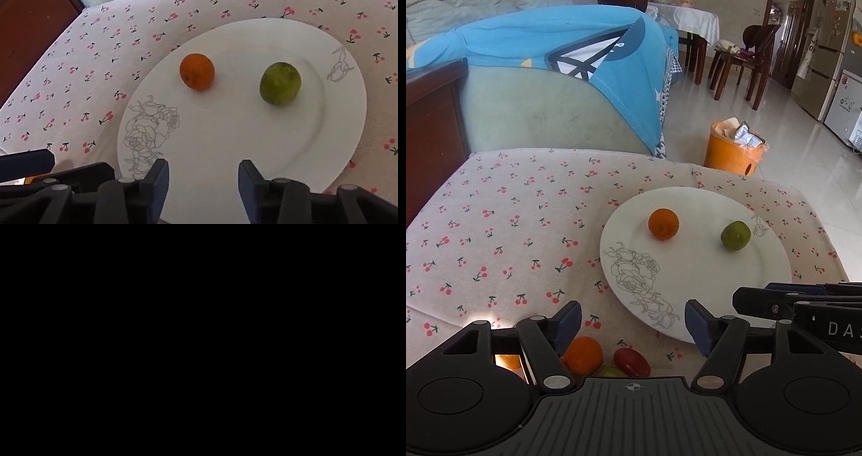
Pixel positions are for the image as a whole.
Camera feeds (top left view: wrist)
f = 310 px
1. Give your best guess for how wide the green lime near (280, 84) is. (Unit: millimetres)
31 millimetres or so.
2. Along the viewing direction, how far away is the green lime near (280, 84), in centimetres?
22.0 centimetres from the camera.
